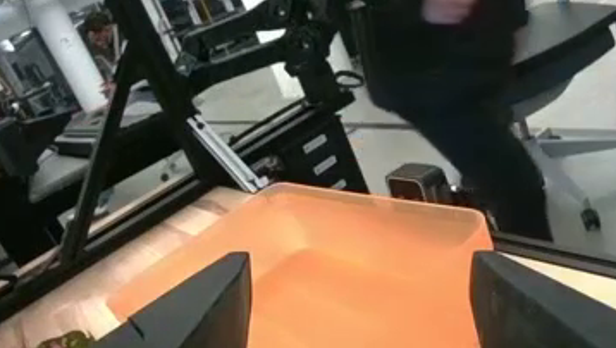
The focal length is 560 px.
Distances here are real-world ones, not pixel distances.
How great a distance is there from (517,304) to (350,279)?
0.367 meters

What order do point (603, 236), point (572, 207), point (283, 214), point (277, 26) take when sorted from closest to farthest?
point (283, 214)
point (277, 26)
point (603, 236)
point (572, 207)

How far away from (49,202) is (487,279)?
1.069 metres

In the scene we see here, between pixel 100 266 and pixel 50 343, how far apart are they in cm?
27.2

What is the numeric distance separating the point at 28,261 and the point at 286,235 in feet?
2.317

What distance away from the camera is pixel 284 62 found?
93.9 centimetres

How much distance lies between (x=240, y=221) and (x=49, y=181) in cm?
68.5

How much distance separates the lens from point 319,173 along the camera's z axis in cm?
95.1

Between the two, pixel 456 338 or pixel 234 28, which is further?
pixel 234 28

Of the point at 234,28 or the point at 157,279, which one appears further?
the point at 234,28

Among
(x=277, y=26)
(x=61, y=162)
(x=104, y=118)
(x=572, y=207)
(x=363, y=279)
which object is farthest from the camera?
(x=572, y=207)

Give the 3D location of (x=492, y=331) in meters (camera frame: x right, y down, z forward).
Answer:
(0.031, 0.027, 0.094)

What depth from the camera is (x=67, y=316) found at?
0.629 metres

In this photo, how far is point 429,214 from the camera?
1.197 ft

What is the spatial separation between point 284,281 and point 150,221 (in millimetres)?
373

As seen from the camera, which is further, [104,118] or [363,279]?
[104,118]

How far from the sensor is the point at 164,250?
695 mm

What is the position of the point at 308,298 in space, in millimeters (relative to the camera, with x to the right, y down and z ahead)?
(1, 99, 444)

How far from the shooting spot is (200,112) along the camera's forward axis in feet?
2.722

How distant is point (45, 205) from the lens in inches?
40.74

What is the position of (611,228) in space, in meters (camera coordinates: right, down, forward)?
(1.015, 0.181, 1.844)

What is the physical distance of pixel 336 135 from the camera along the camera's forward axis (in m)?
0.964

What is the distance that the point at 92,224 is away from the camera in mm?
838
